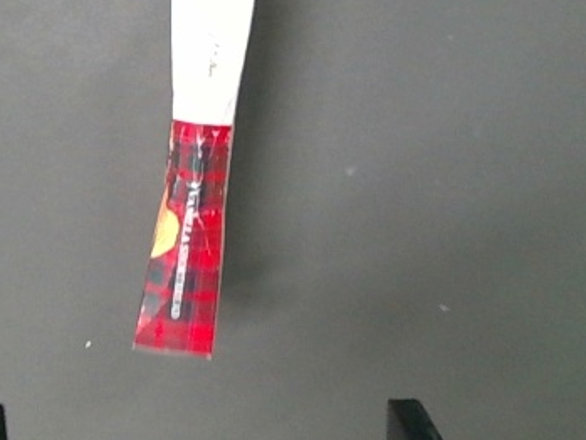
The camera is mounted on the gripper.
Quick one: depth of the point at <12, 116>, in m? 0.397 m, roughly.
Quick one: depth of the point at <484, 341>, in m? 0.459 m, roughly.
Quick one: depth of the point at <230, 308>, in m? 0.441 m, roughly.
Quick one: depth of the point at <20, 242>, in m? 0.418 m, roughly.
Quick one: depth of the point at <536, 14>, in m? 0.406 m, roughly.
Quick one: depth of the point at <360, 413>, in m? 0.467 m, roughly.
